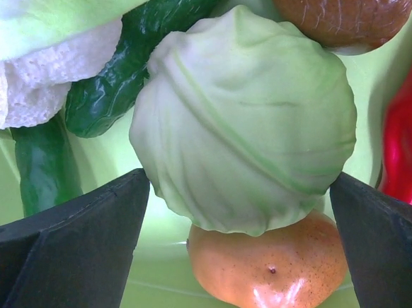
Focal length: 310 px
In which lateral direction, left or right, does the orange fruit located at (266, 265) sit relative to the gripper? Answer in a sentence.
With respect to the fingers, the orange fruit located at (266, 265) is located on the right.
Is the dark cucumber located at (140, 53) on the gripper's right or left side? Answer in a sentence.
Horizontally, the dark cucumber located at (140, 53) is offset from the gripper to the left.
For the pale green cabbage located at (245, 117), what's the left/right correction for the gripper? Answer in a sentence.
Centering the tool tip on the pale green cabbage located at (245, 117) calls for a sideways translation of 0.3 centimeters right.
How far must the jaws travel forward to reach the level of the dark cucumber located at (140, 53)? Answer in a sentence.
The remaining forward travel before the fingers are even with the dark cucumber located at (140, 53) is 3.8 centimeters.
